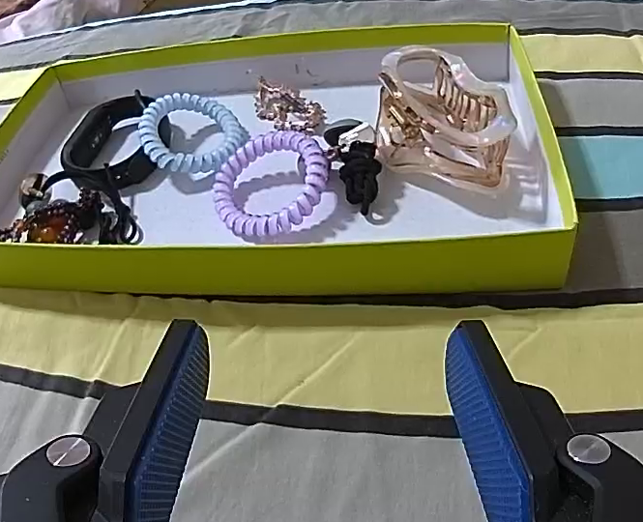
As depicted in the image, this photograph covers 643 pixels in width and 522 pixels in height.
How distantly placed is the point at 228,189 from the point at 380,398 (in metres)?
0.118

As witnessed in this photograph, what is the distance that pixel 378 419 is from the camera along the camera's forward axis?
0.193m

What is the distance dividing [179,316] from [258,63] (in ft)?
0.521

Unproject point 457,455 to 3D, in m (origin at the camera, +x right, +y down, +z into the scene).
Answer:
(0.043, 0.063, 0.179)

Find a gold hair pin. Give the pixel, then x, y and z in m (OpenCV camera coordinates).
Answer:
[288,103], at (-0.017, -0.081, 0.302)

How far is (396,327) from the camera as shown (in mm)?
215

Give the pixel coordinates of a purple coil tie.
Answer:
(273,186)

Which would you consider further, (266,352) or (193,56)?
(193,56)

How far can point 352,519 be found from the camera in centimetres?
17.1

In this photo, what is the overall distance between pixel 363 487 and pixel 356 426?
0.022m

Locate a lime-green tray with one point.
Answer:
[248,264]

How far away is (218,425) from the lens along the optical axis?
19.9 centimetres

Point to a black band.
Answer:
[94,140]

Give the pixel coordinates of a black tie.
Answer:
(362, 172)

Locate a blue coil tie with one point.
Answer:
[190,132]

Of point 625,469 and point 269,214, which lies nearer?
point 625,469

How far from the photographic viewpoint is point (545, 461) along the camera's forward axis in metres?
0.078

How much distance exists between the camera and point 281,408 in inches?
7.87

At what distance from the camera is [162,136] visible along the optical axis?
29.4 centimetres

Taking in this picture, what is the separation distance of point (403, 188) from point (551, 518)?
198 mm

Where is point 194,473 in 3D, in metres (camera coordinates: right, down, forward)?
(-0.042, 0.072, 0.188)

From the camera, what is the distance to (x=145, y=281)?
0.754 ft

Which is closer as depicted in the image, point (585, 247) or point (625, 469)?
point (625, 469)
